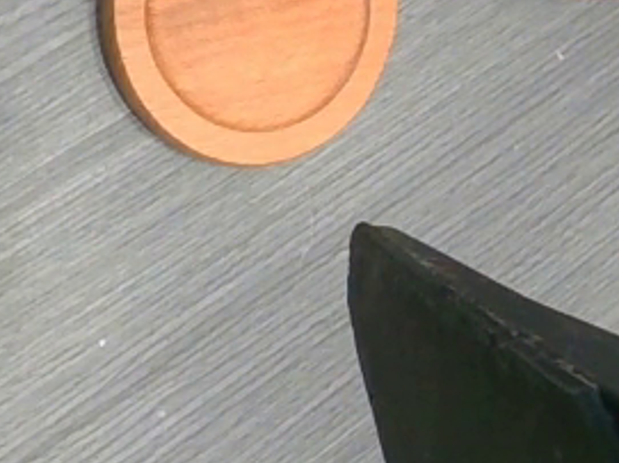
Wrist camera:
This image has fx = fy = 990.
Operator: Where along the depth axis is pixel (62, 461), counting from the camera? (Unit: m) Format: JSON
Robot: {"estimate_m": 0.279}
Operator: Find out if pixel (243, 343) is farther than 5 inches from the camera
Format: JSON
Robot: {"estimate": true}
